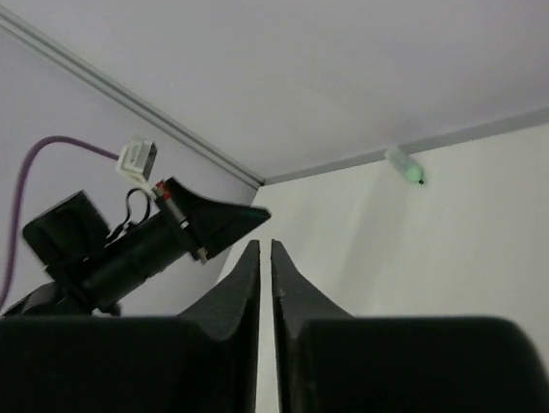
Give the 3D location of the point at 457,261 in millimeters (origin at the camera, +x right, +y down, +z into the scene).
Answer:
(192, 58, 395)

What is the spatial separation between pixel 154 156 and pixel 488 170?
1.244 feet

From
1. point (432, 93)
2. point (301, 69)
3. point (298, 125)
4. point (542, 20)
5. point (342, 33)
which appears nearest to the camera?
point (542, 20)

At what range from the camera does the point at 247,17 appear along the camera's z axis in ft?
1.543

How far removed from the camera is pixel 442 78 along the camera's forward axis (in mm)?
439

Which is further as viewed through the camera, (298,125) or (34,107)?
(34,107)

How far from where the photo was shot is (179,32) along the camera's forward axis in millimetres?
549

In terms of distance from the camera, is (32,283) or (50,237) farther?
(32,283)

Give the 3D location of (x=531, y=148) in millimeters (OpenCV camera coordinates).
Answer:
(270, -61, 393)

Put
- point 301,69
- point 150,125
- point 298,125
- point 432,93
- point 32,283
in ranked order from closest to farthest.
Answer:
point 432,93 < point 301,69 < point 298,125 < point 32,283 < point 150,125

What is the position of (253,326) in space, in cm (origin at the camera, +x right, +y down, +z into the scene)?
(-0.6, 3.2, 10.1)

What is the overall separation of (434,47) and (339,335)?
0.445 metres

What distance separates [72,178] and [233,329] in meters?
0.796

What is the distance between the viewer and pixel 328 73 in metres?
0.508

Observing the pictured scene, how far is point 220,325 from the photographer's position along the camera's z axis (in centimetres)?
7.2

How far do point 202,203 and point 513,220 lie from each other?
318 mm

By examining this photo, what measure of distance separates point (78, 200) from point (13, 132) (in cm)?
47.3

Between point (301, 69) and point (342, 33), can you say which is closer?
point (342, 33)

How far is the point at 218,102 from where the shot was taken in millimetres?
696

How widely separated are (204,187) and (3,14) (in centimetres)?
50.8

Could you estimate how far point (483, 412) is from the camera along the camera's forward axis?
31 mm

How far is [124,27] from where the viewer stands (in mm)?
590

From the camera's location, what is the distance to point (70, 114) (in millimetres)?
752
